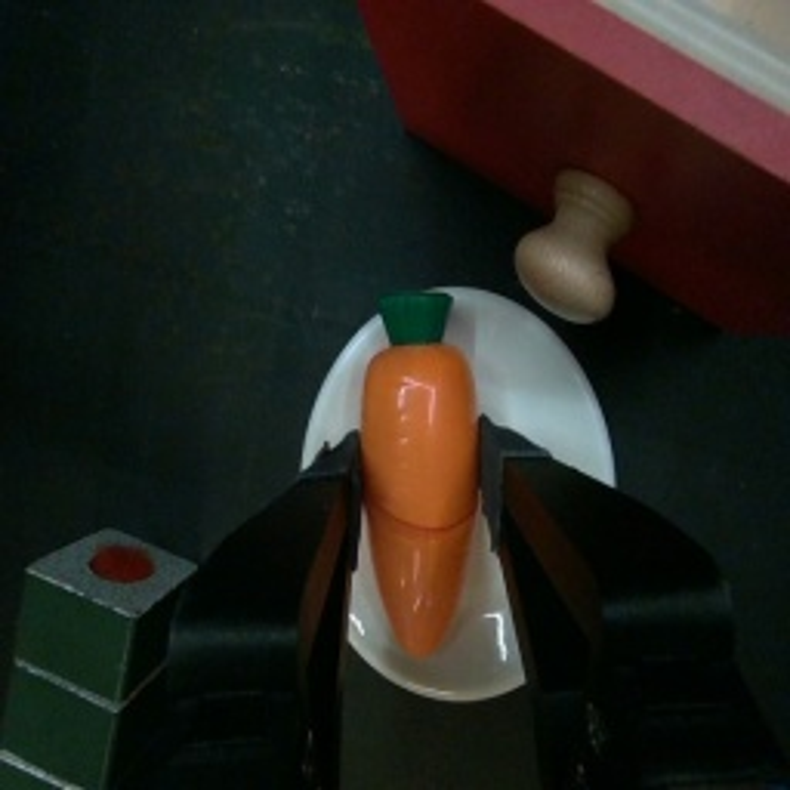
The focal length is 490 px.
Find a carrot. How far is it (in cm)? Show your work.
Pixel: (421, 479)
Edges: (365, 475), (476, 475)
Apparent size = 476 - 365 = 111 px
Actual size: about 3.0 cm
Distance = focal length * actual size / apparent size = 490 * 3.0 / 111 = 13.2 cm
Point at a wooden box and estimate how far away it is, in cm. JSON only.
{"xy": [615, 128], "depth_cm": 7.5}
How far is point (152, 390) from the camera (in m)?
0.17
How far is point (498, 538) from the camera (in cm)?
12.5
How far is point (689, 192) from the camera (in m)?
0.08
